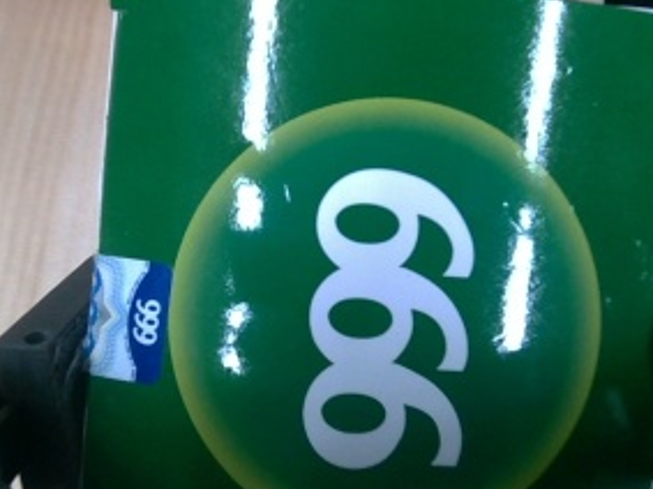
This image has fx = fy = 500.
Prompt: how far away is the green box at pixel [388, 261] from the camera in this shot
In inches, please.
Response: It's about 2.8 inches away.

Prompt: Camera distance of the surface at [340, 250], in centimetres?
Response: About 7.0 centimetres from the camera.

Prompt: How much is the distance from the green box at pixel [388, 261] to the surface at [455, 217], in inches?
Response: It comes to 0.4 inches.

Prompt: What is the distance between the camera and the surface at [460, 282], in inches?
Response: It's about 2.8 inches away.

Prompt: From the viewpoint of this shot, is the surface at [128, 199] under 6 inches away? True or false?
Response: True

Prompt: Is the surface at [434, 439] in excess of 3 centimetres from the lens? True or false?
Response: True

